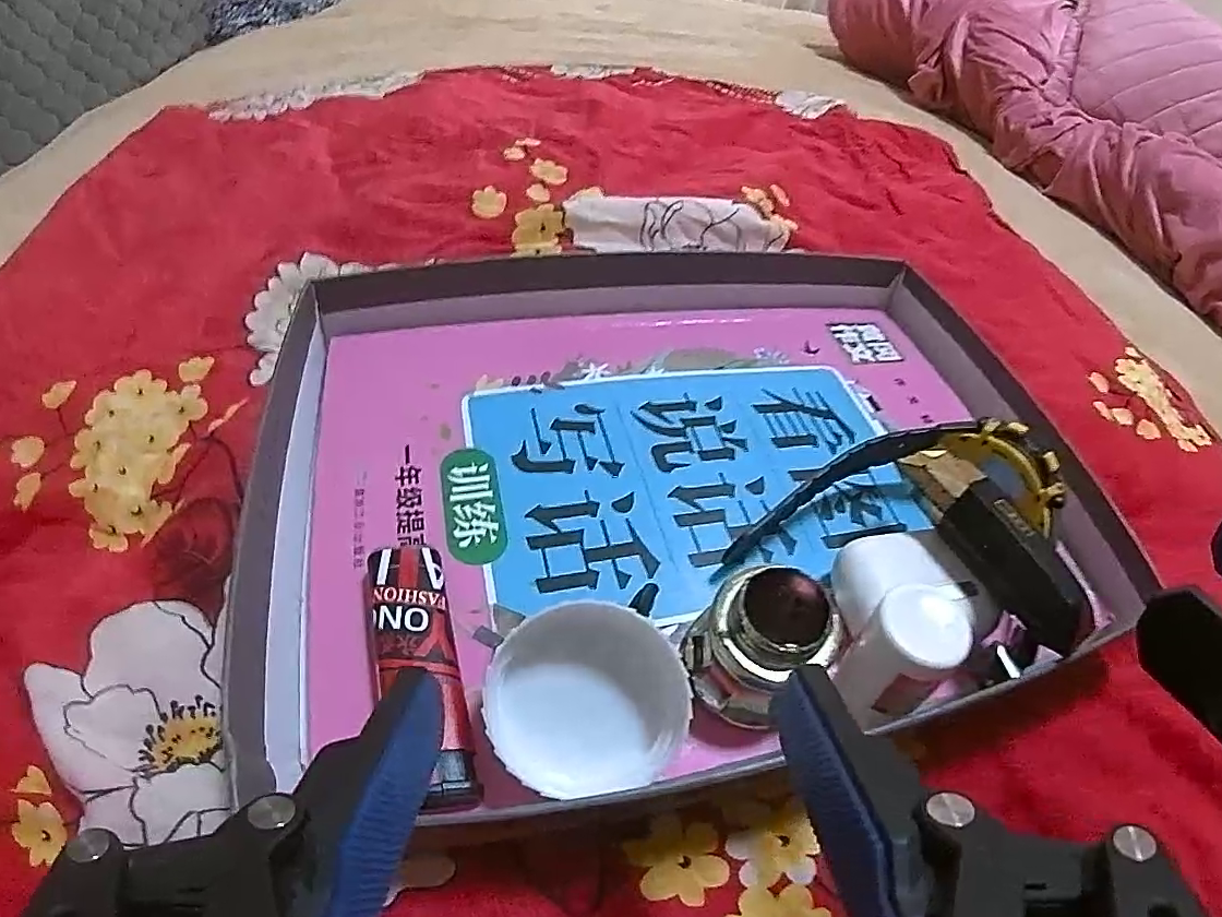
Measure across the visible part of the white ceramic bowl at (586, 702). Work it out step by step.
Physical size: about 5.1 cm
Edges: (482, 718), (688, 680)
Size in the image = sqrt((688 - 482)^2 + (718 - 680)^2) = 209 px
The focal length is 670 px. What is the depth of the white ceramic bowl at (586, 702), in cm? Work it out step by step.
Depth = focal length * physical size / size in the image = 670 * 5.1 / 209 = 16.3 cm
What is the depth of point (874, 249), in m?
0.402
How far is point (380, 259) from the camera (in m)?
0.324
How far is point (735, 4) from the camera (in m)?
1.239
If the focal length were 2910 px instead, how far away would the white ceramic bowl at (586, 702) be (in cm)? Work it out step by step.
Depth = focal length * physical size / size in the image = 2910 * 5.1 / 209 = 71.0 cm
